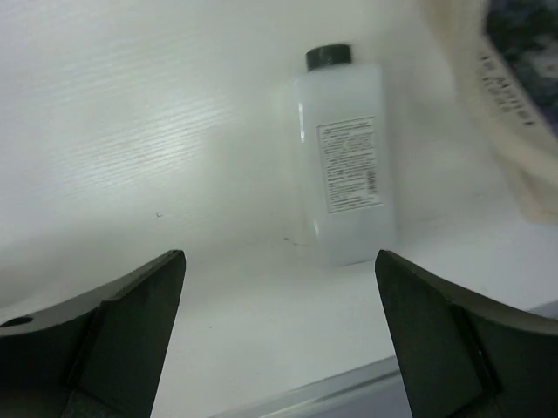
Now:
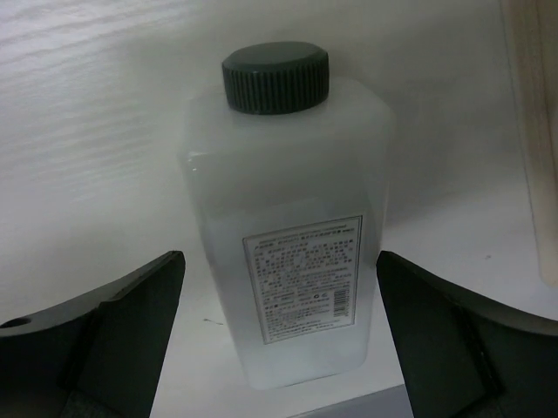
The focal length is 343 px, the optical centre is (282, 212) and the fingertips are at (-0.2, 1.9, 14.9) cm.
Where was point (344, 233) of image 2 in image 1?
[367, 128]
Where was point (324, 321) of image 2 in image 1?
[364, 198]
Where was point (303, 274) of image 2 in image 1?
[348, 156]
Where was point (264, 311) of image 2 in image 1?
[328, 182]
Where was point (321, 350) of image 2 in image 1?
[364, 228]
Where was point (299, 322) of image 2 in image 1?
[348, 196]
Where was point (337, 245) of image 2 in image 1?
[364, 135]
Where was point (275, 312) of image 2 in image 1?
[334, 184]
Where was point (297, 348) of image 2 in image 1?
[350, 223]
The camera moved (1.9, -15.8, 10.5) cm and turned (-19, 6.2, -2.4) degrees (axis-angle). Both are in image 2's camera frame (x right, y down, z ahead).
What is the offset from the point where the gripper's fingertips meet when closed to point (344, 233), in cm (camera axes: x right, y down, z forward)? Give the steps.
In image 1: (367, 128)
Lens distortion: small
Without the rotation = (367, 128) rotated by (19, -6.2, 2.4) degrees = (344, -1)
Disparity in y = -1 − 233 = -234 px
Pixels from centre = -1 − 212 = -213 px
Depth = (focal length × move down − pixels from centre × move ahead) ÷ disparity = (343 × (-15.8) − (-213) × 10.5) ÷ (-234) = (-5419.4 − (-2236.5)) ÷ (-234) = -3182.9 ÷ (-234) = 13.6 cm
Right of the camera = (x − centre x) × depth ÷ focal length = (344 − 282) × 13.6 ÷ 343 = 2.5 cm
Down from the camera = (y − centre y) × depth ÷ focal length = (233 − 212) × 13.6 ÷ 343 = 0.8 cm
From the fingertips = (right, down, depth) − fingertips = (2.5, 0.8, 13.6) − (-0.2, 1.9, 14.9) = (2.7, -1.1, -1.3) cm
Would the fingertips close on that exact spot? maybe
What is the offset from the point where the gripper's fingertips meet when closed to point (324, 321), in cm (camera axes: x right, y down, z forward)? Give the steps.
In image 1: (364, 198)
Lens distortion: small
Without the rotation = (364, 198) rotated by (19, -6.2, 2.4) degrees = (333, 82)
Disparity in y = 82 − 321 = -239 px
Pixels from centre = 82 − 212 = -130 px
Depth = (focal length × move down − pixels from centre × move ahead) ÷ disparity = (343 × (-15.8) − (-130) × 10.5) ÷ (-239) = (-5419.4 − (-1365)) ÷ (-239) = -4054.4 ÷ (-239) = 17.0 cm
Right of the camera = (x − centre x) × depth ÷ focal length = (324 − 282) × 17.0 ÷ 343 = 2.1 cm
Down from the camera = (y − centre y) × depth ÷ focal length = (321 − 212) × 17.0 ÷ 343 = 5.4 cm
From the fingertips = (right, down, depth) − fingertips = (2.1, 5.4, 17.0) − (-0.2, 1.9, 14.9) = (2.3, 3.5, 2.1) cm
Would the fingertips close on that exact spot? no
